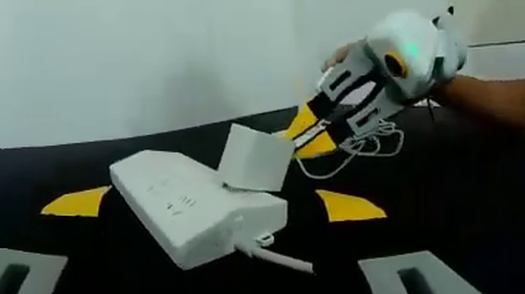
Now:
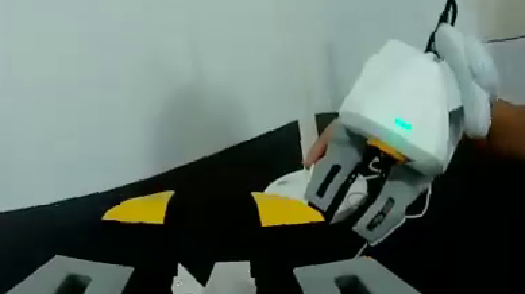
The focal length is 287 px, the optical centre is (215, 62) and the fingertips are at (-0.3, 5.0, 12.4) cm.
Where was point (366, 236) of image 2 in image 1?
[354, 130]
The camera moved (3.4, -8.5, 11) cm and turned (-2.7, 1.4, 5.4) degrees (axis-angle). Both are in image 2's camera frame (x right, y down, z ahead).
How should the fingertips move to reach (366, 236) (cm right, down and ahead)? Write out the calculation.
Same point in image 1: (354, 130)
Lens distortion: too large to triangulate
Depth: about 15.1 cm
Right of the camera: about 10.5 cm
Down from the camera: about 12.1 cm
Offset = (right, down, depth) - fingertips = (10.5, 12.1, 15.1) - (-0.3, 5.0, 12.4) = (10.8, 7.1, 2.7) cm
Between the fingers? no
